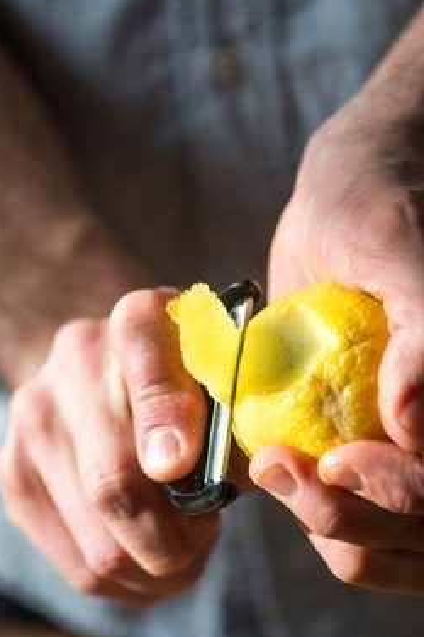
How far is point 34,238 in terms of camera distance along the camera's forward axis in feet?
2.84

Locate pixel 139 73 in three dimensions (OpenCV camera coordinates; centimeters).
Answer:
(-4, -14, 99)

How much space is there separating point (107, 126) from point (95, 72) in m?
0.03

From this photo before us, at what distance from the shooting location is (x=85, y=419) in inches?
25.1

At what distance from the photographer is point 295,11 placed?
962 mm

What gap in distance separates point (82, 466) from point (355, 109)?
172 millimetres

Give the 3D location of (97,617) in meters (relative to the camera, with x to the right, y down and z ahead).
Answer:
(-0.07, 0.19, 1.01)

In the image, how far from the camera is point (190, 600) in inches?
39.7

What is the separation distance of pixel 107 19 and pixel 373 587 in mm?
482

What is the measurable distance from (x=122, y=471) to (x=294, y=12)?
427mm

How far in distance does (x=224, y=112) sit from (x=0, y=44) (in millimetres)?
150

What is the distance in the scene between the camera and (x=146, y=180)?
3.16 ft

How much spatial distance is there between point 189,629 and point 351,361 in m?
0.50

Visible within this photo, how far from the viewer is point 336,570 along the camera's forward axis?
60 centimetres

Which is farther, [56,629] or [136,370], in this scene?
[56,629]

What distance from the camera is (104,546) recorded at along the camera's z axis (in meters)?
0.66

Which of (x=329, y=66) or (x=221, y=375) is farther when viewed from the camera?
(x=329, y=66)

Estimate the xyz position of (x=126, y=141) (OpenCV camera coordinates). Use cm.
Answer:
(-5, -10, 98)

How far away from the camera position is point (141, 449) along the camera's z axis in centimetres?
58

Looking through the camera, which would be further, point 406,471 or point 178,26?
point 178,26

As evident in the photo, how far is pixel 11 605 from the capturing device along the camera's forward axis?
1.06 metres
